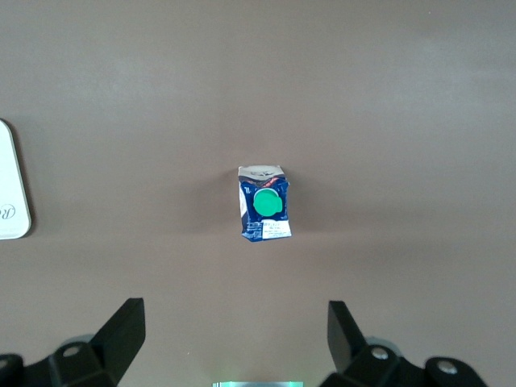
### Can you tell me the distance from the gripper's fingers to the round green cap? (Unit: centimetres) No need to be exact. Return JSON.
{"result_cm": 22}

